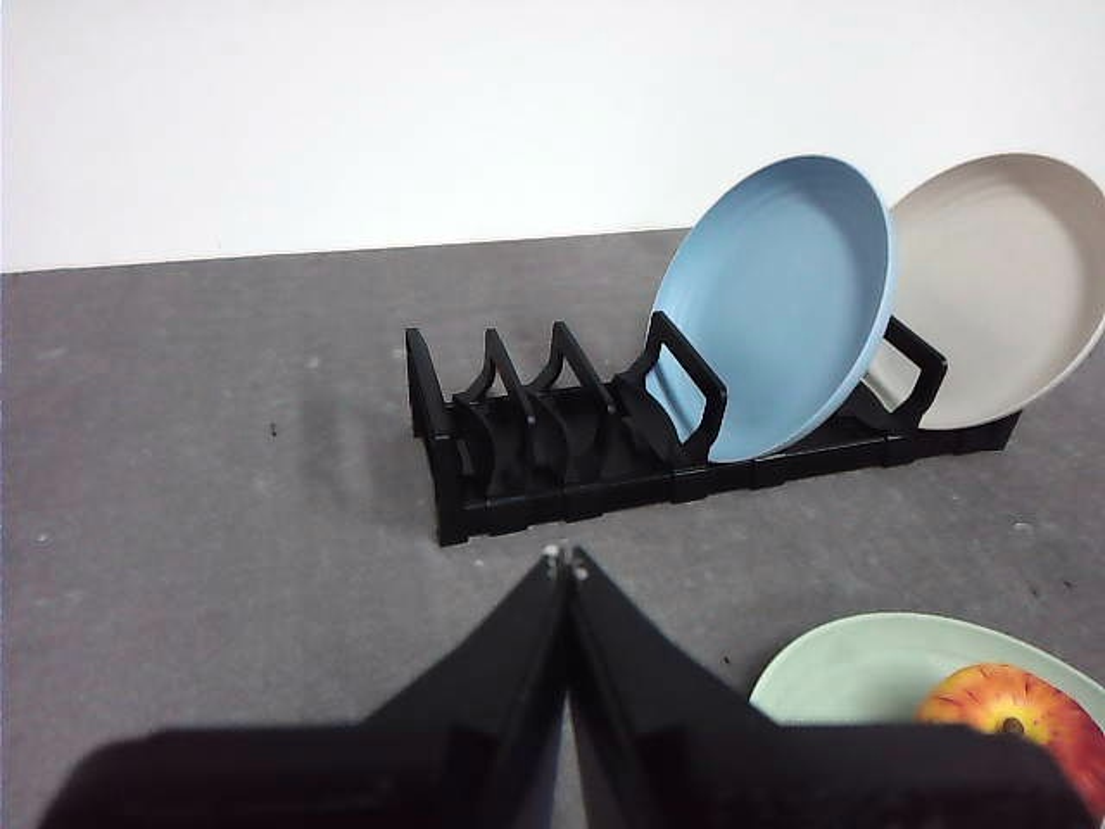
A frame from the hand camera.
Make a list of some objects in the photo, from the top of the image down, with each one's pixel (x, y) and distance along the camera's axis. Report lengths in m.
1. beige plate: [1002, 258], 0.547 m
2. blue plate: [784, 285], 0.511 m
3. black dish rack: [506, 455], 0.494 m
4. light green plate: [872, 667], 0.389 m
5. red yellow apple: [1003, 698], 0.312 m

